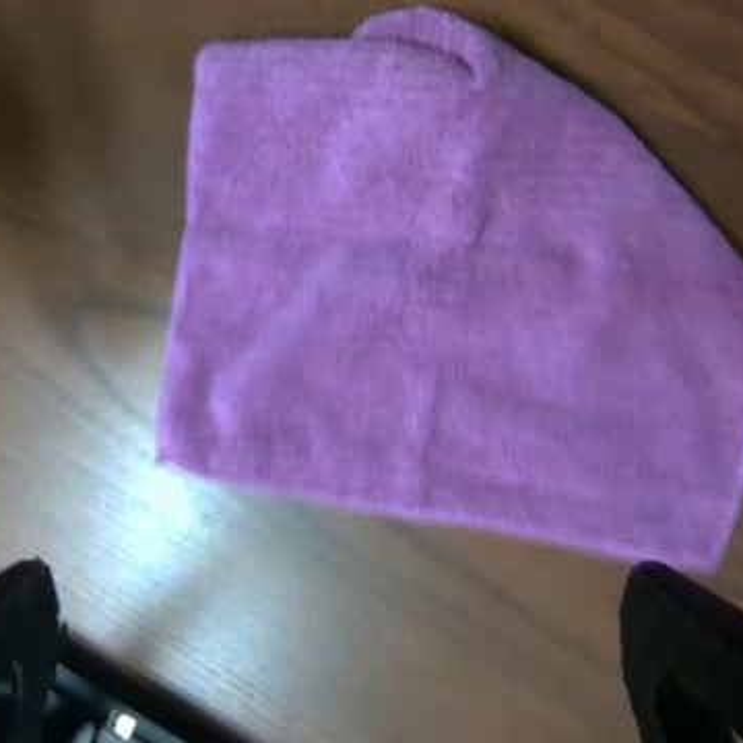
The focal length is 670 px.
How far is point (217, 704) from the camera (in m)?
0.363
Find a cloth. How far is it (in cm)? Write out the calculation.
Location: (475, 341)
Edges: (433, 521), (519, 54)
Size in pixels = sqrt((519 - 433)^2 + (521 - 54)^2) = 475 px
Actual size: about 22.3 cm
Depth = focal length * actual size / size in pixels = 670 * 22.3 / 475 = 31.5 cm
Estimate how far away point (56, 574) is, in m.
0.376
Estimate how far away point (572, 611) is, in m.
0.328
